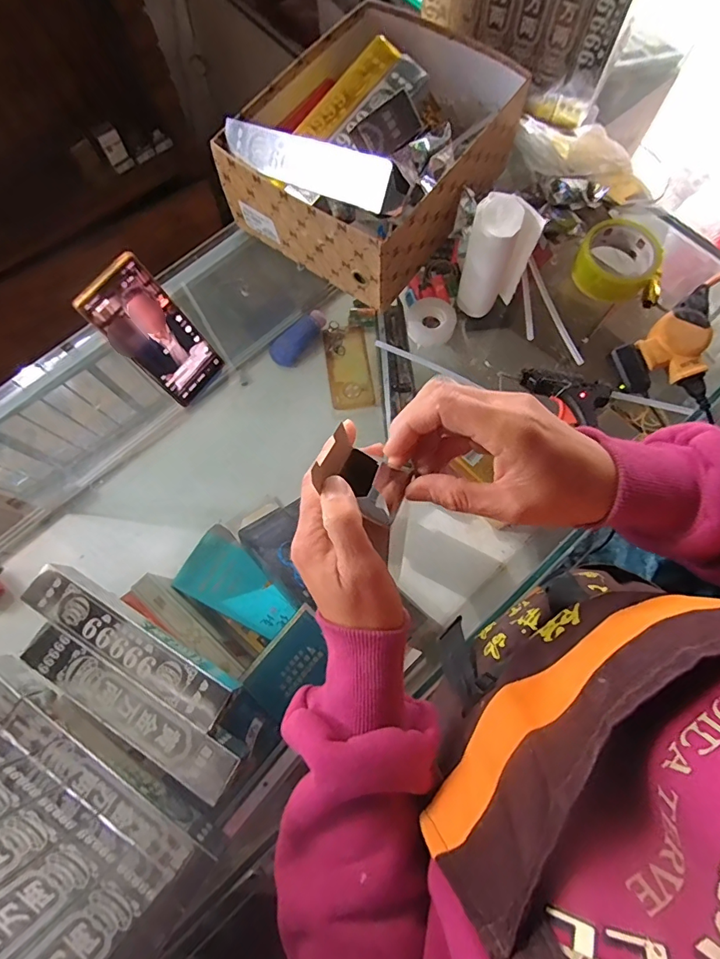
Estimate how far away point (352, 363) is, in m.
0.807
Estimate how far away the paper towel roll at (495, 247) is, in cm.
50.5
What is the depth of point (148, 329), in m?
0.476
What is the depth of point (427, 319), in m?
0.546
